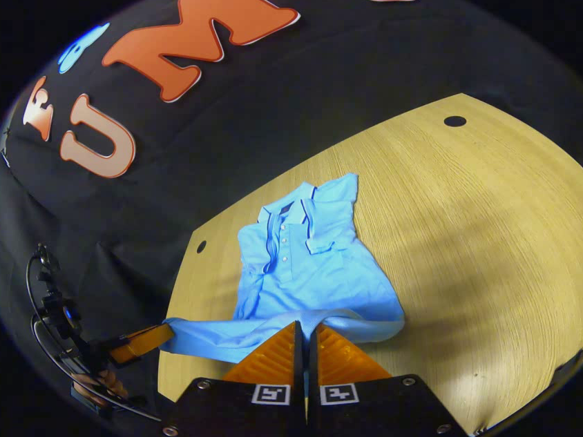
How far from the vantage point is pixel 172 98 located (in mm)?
382

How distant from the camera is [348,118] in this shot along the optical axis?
48.4 cm

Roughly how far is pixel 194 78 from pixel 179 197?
442 mm

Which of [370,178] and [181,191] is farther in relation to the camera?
[181,191]

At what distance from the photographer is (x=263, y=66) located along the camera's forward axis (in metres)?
0.354

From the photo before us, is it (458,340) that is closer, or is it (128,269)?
(458,340)

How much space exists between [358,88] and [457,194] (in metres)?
0.344

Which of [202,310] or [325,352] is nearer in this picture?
[325,352]

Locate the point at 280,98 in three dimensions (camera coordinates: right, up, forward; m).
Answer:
(-0.027, 0.306, 0.429)

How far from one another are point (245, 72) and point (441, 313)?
0.564m

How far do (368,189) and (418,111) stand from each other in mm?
320

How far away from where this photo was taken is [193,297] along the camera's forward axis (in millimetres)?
518

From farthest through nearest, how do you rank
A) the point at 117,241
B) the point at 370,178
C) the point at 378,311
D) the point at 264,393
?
1. the point at 117,241
2. the point at 370,178
3. the point at 378,311
4. the point at 264,393

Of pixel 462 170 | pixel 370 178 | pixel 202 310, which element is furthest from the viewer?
pixel 202 310

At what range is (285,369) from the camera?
81 millimetres

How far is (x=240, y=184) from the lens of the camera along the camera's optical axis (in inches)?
26.03

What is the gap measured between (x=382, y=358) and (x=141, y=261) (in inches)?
34.74

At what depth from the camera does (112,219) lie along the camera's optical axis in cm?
61.8

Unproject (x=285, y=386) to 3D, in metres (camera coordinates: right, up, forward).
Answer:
(-0.003, -0.072, 0.061)

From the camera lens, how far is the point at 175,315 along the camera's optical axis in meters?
0.517

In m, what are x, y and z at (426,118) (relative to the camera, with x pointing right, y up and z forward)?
(0.315, 0.277, 0.405)

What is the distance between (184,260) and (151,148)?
447mm

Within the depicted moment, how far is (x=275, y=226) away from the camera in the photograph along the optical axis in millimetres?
454
